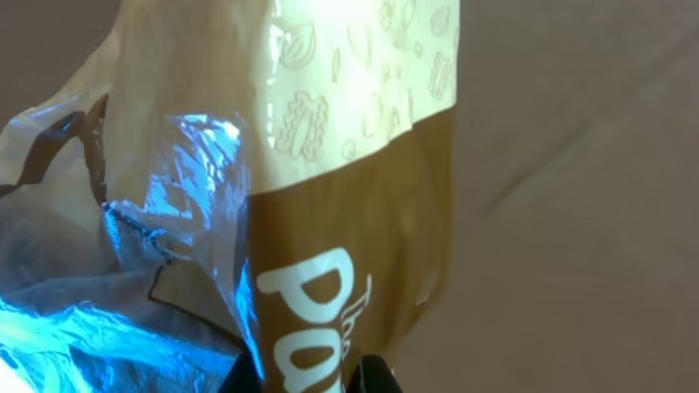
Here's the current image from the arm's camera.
> What's the front-to-back distance from point (321, 282) to point (624, 356), relative to the camera? A rough figure will do.
20 cm
> What distance separates point (528, 234) from the camera? A rough figure will do.
24 cm
> i need the depth for point (479, 242)
A rough figure will do.
25 cm
> How far is point (564, 150) from me, looking through this camera? A rough figure will do.
23 cm
> the depth at point (556, 155)? A rough figure will do.
23 cm
